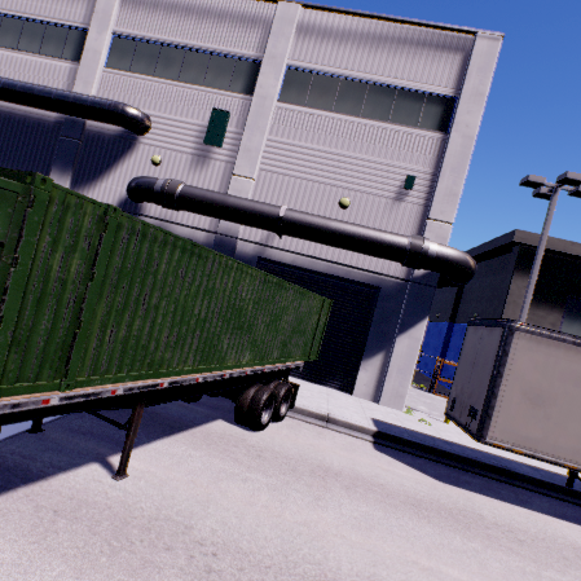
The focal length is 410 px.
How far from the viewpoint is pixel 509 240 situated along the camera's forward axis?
85.4 feet

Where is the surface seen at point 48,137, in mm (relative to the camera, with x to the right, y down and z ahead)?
(-10890, -6838, 18049)

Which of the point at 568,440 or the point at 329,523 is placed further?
the point at 568,440

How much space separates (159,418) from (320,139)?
12899 mm

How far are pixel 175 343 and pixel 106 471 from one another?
2.12 m

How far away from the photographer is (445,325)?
36.2m

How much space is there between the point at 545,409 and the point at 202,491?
7.65 m

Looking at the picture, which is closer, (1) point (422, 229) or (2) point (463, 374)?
(2) point (463, 374)

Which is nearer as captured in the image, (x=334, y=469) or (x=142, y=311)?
(x=142, y=311)

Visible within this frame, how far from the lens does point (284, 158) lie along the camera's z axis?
56.4 ft

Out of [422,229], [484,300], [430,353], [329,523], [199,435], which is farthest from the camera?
[430,353]

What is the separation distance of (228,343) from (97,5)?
60.2 feet

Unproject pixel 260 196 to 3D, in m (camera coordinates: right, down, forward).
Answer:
(-1.28, -3.90, 17.18)

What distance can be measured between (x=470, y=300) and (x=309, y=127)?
22189mm

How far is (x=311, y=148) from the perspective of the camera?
56.2 ft

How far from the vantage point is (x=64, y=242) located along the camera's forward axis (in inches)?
161

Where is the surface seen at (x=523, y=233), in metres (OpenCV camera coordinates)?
(13.65, -3.33, 25.42)

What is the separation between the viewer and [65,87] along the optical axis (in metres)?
18.1

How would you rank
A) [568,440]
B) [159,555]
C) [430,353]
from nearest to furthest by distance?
1. [159,555]
2. [568,440]
3. [430,353]

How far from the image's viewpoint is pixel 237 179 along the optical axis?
56.0 ft

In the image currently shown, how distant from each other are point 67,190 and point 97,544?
12.5 feet

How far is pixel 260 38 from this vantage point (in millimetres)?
17569

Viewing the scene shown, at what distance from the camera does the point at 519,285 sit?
25756 millimetres
